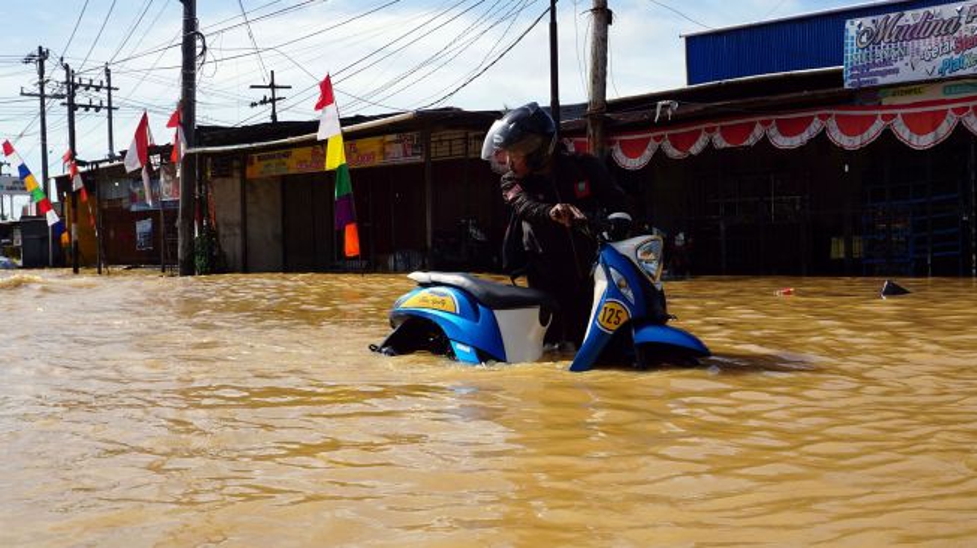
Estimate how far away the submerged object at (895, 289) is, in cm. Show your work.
Edge pixels: (880, 295), (910, 291)
Real size ≈ 32.5 cm
Size in pixels = √((910 − 880)² + (295 − 291)²) = 30 px
Focal length ≈ 920 px
Depth = focal length × real size ÷ size in pixels = 920 × 32.5 ÷ 30 = 996.7 cm
